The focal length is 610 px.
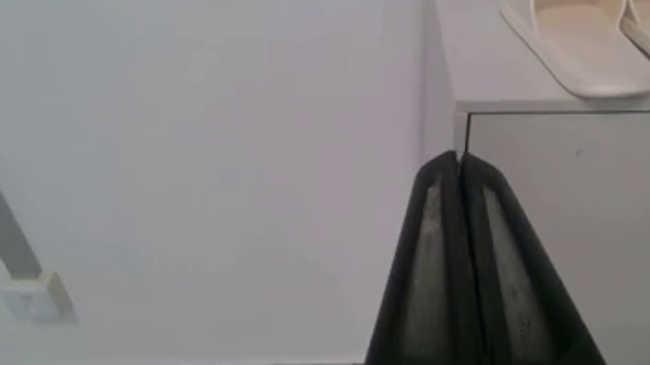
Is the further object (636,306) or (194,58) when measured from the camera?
(194,58)

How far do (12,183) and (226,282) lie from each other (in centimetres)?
26.7

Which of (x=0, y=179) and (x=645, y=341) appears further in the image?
(x=0, y=179)

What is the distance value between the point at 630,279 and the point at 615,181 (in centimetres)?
10.7

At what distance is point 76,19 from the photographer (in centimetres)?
59.3

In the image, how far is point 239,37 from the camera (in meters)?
0.595

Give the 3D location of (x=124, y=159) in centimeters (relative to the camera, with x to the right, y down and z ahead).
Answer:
(-21.5, -2.4, 68.4)

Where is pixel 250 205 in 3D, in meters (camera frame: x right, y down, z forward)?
(-0.085, 0.027, 0.715)

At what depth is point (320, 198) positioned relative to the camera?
27.63 inches

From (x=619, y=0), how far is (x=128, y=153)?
0.512 meters

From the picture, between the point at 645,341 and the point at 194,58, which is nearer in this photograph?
the point at 645,341

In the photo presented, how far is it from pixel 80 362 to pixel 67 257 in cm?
21.6

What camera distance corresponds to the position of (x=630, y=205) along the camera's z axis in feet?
1.275

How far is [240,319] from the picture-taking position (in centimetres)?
84.0

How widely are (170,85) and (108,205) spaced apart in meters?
0.182

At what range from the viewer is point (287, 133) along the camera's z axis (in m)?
0.656

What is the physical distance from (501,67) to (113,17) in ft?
1.259

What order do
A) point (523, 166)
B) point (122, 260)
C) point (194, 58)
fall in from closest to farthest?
1. point (523, 166)
2. point (194, 58)
3. point (122, 260)

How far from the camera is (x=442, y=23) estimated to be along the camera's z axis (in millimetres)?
433

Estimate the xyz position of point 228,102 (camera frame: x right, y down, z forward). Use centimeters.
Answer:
(-9.8, -8.2, 63.7)

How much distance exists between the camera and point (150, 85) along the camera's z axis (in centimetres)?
63.0

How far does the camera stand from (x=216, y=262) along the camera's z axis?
773 millimetres

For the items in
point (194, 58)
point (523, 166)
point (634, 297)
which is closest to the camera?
point (523, 166)
